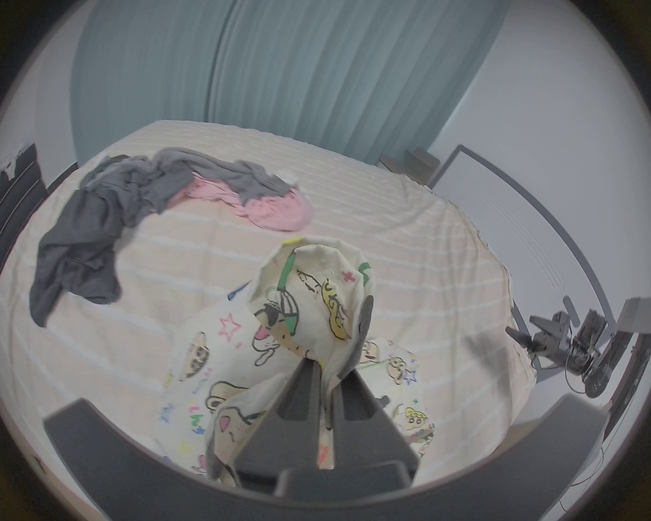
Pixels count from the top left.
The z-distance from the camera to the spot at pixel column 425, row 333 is 331mm.
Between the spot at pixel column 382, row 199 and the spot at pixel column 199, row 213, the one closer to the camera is the spot at pixel column 199, row 213.
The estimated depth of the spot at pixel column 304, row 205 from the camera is 386mm.
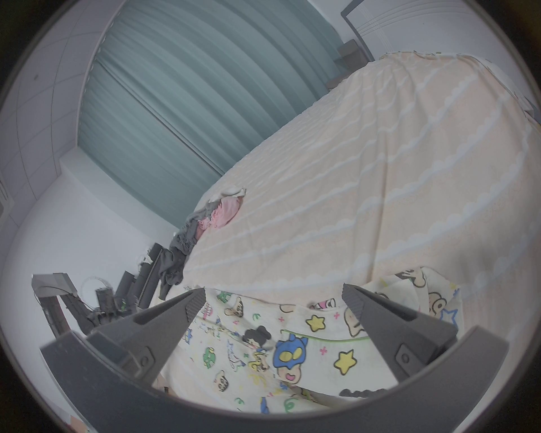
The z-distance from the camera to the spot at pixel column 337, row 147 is 335mm.
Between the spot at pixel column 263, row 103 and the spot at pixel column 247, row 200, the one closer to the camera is the spot at pixel column 247, row 200.
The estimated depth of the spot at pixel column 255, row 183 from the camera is 594mm.
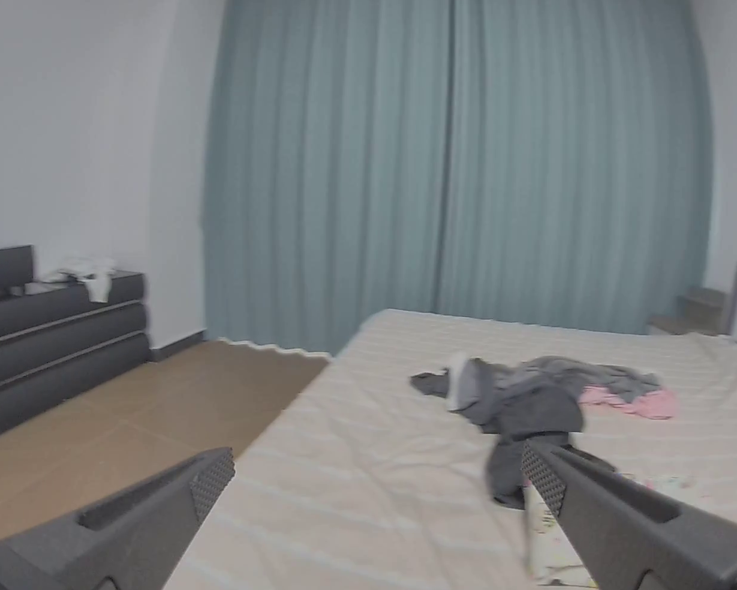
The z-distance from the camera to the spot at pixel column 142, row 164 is 1445mm.
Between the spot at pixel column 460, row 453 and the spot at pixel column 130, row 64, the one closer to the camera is the spot at pixel column 460, row 453.
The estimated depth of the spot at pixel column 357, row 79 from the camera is 1577mm.
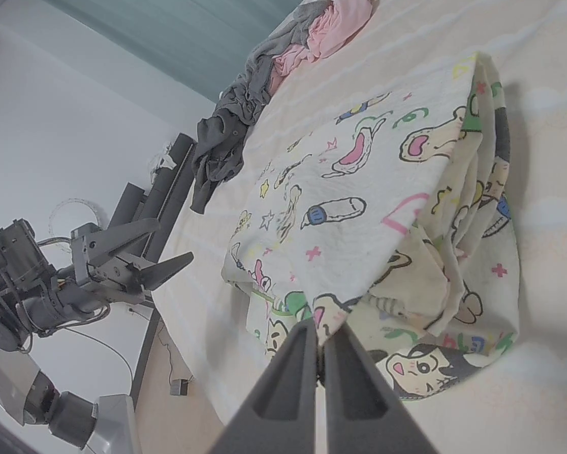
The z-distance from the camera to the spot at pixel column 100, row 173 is 2130mm.
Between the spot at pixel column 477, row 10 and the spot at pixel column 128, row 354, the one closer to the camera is the spot at pixel column 477, row 10.
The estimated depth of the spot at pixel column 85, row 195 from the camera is 2089mm.
